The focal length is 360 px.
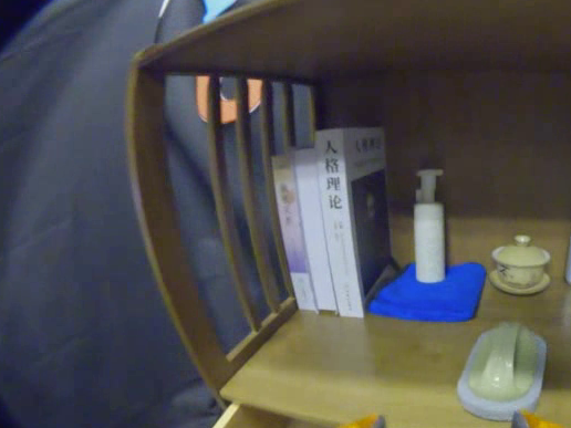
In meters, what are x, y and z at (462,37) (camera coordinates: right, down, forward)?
(0.147, -0.219, 0.294)

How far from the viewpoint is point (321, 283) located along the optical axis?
0.462 meters

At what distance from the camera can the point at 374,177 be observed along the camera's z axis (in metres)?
0.495

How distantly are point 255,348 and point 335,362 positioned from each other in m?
0.109

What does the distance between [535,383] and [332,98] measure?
1.747 ft

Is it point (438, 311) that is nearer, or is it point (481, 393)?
point (481, 393)

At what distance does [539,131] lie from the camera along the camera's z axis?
1.306ft

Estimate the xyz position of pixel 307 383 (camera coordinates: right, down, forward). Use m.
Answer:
(0.009, 0.192, 0.328)

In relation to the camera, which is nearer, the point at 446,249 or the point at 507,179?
the point at 507,179

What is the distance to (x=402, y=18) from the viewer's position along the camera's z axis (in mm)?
259

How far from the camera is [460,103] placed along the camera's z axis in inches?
17.86

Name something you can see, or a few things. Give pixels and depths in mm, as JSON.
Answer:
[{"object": "white pump bottle", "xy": [431, 232], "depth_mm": 472}, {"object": "blue cloth", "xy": [434, 295], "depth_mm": 416}, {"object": "saucer", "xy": [511, 290], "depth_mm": 393}, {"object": "countertop", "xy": [359, 379], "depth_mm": 314}]

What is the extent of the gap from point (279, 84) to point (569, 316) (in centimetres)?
52.5

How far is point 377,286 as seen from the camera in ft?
1.560

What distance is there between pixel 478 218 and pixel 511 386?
0.336m

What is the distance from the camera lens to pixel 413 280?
481 mm

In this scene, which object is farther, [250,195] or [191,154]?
[191,154]

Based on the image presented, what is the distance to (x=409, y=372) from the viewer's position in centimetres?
30.4
